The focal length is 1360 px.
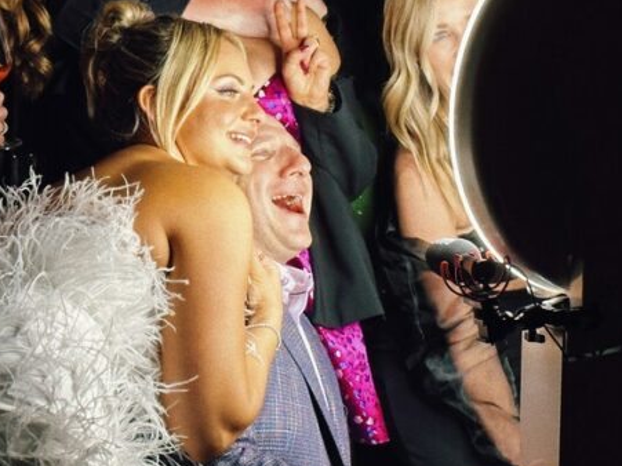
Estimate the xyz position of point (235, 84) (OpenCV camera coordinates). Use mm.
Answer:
(-129, -252, 2308)

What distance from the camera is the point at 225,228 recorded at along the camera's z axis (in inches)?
87.8

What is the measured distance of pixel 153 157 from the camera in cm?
221

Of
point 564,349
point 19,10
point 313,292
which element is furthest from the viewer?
point 313,292

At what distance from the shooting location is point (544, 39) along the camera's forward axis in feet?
5.45

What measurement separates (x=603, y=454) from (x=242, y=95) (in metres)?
0.89

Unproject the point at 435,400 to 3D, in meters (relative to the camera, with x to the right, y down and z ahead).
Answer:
(0.26, 0.35, 2.81)

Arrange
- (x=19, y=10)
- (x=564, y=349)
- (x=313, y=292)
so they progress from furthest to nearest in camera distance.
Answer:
(x=313, y=292) → (x=19, y=10) → (x=564, y=349)

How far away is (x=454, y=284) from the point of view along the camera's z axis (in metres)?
2.20

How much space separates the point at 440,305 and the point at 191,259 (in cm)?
76

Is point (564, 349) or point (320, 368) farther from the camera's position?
point (320, 368)

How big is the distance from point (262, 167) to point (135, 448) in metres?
0.60

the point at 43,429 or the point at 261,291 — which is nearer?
the point at 43,429

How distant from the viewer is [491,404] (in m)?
2.88

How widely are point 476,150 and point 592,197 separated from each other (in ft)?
0.58

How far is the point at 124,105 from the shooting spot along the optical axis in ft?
7.27

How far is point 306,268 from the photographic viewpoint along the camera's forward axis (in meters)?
2.53

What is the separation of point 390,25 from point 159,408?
3.17 feet

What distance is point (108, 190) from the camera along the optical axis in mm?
2159

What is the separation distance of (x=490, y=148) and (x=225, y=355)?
27.9 inches

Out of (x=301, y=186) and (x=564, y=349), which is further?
(x=301, y=186)

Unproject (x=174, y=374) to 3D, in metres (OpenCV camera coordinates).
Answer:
(-0.21, 0.22, 2.17)

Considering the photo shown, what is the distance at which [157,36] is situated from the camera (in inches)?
88.4
